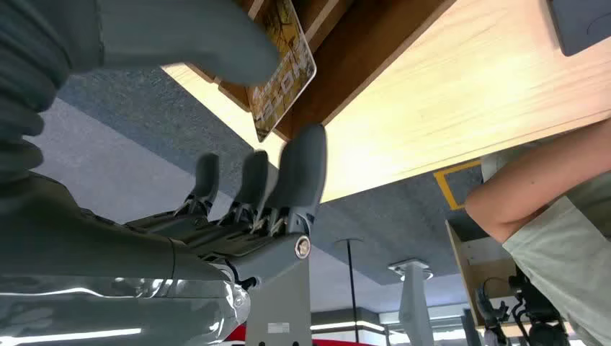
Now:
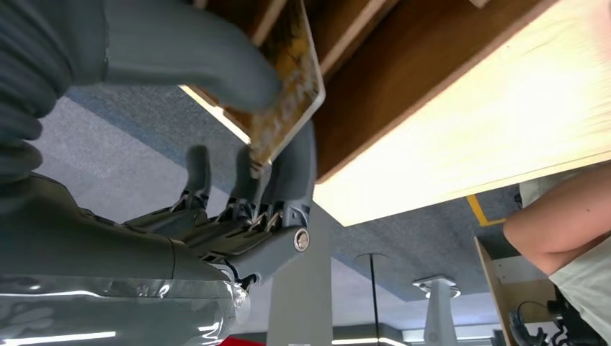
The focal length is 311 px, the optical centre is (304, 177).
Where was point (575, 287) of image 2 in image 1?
[522, 252]
